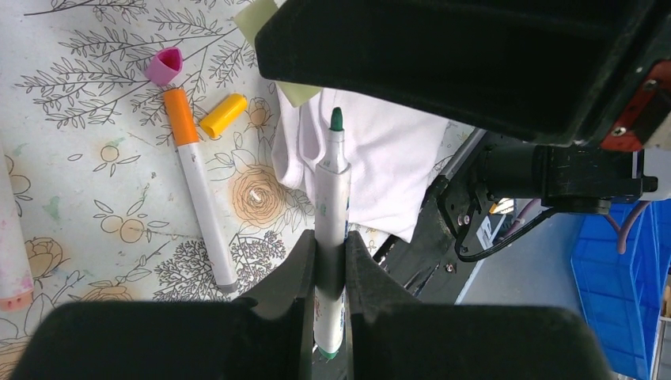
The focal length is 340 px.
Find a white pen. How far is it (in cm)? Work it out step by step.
Pixel: (334, 169)
Opposite edges: (314, 233), (346, 233)
Size in the image = 346 - 314 = 32 px
Real size ~ 1.1 cm
Distance = focal length * real size / size in the image = 340 * 1.1 / 32 = 11.7 cm
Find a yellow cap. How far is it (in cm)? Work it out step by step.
Pixel: (231, 107)
Opposite edges: (205, 132), (242, 96)
Size in the image = sqrt((242 - 205)**2 + (132 - 96)**2) = 52 px
Real size ~ 3.2 cm
Distance = focal length * real size / size in the image = 340 * 3.2 / 52 = 20.9 cm
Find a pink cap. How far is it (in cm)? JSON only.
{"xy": [164, 67], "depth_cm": 16.7}
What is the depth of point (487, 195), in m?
0.395
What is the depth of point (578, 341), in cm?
3.2
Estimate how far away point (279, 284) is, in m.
0.086
